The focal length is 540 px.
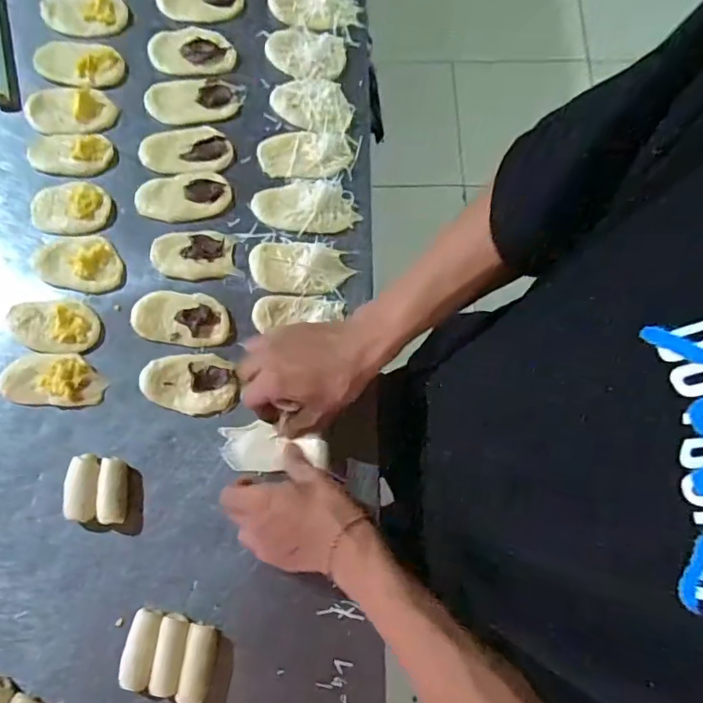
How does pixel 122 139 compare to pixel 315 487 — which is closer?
pixel 315 487

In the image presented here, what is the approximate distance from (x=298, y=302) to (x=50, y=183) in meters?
0.301

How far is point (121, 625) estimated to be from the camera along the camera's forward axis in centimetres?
45.3

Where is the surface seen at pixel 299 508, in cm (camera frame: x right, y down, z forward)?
(-4.4, 12.8, 42.6)

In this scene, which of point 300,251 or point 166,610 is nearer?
point 166,610

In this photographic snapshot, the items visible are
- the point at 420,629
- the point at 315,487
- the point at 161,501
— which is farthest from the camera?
the point at 161,501

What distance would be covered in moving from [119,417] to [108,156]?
28.8 cm

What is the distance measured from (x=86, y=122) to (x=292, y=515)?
0.483m

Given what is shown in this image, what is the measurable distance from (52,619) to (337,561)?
28.2 centimetres

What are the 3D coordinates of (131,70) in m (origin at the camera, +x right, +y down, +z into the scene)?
(-0.252, -0.315, 0.614)

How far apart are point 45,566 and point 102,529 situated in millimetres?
65

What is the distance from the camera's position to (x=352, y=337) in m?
0.447

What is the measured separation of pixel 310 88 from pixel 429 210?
0.981 metres

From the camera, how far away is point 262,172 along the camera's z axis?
0.602 meters

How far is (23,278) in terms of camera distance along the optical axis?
0.528m

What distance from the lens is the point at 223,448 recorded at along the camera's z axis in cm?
51.3

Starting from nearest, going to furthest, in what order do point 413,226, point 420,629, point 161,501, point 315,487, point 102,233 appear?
point 420,629 → point 315,487 → point 161,501 → point 102,233 → point 413,226

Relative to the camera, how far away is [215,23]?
638mm

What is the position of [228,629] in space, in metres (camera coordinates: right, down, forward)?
(-0.114, 0.257, 0.465)

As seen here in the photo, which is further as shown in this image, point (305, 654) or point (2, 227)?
point (2, 227)

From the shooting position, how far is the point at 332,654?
18.68 inches

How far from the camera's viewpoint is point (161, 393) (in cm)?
51.4

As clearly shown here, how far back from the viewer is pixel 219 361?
0.531 m
